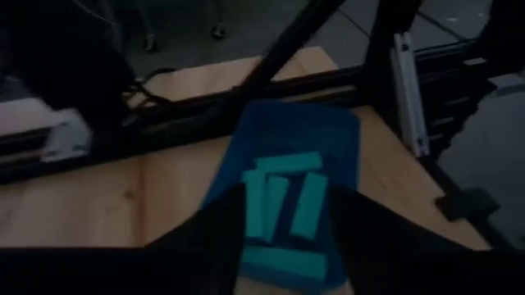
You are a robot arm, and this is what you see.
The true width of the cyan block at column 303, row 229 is 23 millimeters.
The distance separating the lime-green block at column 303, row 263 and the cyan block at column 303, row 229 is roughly 28 millimeters.
